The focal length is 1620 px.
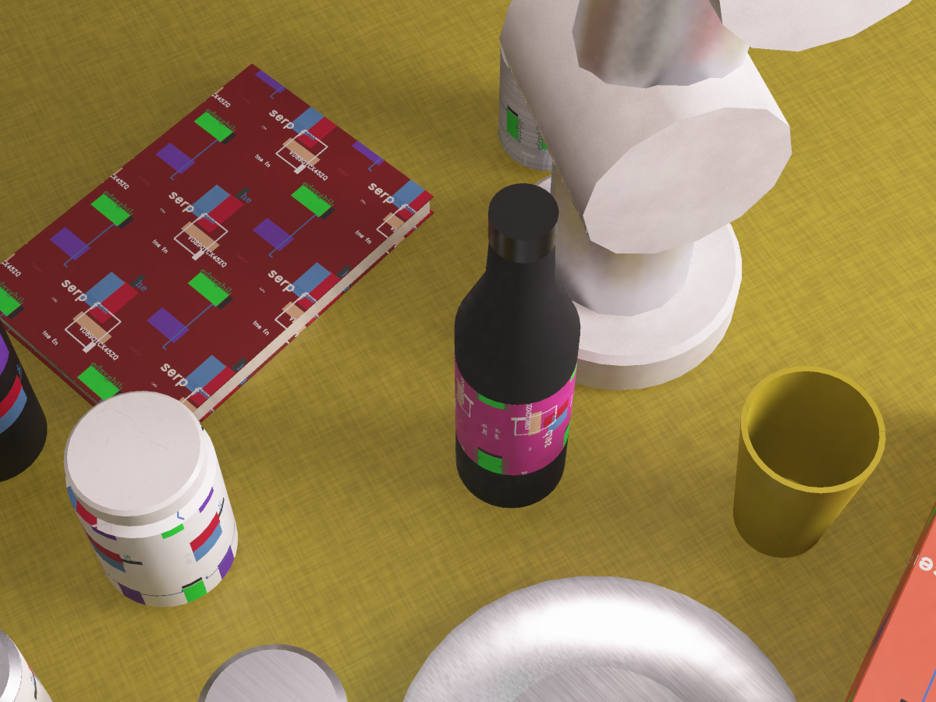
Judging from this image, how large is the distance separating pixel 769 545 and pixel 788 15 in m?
0.33

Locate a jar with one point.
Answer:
(151, 498)

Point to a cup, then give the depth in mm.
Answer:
(803, 448), 852 mm

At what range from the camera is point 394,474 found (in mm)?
882

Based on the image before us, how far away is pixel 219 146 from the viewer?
38.43 inches

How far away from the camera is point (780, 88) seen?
1022 millimetres

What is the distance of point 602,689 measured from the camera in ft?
2.68

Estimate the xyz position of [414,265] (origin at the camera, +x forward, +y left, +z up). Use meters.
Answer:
(0.952, 0.031, 0.050)

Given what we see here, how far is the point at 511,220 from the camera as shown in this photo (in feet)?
2.25

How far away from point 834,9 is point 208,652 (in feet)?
1.47

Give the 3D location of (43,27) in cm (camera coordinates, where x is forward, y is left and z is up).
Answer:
(104.7, 27.5, 20.9)

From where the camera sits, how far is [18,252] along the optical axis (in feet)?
3.07

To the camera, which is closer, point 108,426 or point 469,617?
point 108,426

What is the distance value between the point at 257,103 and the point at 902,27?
16.44 inches

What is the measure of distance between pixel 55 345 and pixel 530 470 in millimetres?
278

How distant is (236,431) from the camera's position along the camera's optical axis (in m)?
0.90

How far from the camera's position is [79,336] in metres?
0.91

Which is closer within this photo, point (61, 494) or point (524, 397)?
point (524, 397)
